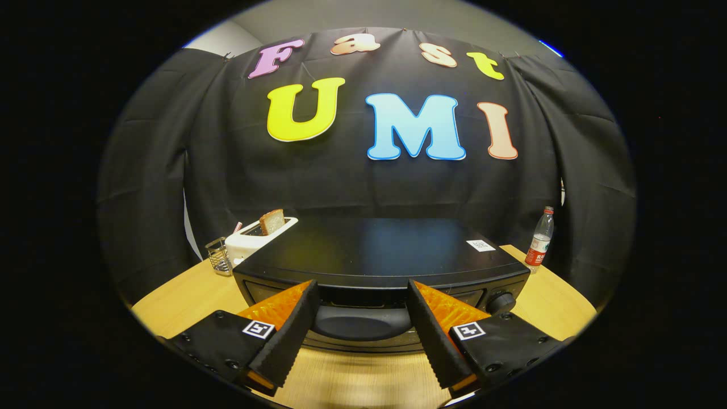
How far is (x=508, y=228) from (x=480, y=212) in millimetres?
188

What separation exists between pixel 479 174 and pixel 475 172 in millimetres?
17

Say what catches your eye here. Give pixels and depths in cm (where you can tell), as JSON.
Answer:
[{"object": "bottle", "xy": [539, 238]}, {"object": "white code sticker", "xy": [480, 245], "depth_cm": 20.6}, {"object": "toaster oven", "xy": [386, 250], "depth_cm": 21.1}]

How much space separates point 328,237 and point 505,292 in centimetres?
23.4

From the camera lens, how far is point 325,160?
1.999 feet

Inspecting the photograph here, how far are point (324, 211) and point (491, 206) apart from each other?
64.3cm

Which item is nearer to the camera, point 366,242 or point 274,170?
point 366,242

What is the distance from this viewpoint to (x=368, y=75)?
1.796ft

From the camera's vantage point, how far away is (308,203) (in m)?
0.637

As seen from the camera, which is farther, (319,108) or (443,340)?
(319,108)

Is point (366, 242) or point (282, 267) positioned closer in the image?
point (282, 267)

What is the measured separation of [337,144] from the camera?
0.599 metres

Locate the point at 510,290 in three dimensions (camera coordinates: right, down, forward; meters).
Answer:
(0.152, 0.097, 0.138)

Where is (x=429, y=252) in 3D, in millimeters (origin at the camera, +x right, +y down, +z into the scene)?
(69, 53, 200)

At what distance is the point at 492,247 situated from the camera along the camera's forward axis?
0.197m

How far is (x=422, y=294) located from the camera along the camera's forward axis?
11.4 cm

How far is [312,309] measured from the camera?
11.6 cm

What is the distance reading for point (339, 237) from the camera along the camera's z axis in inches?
9.85
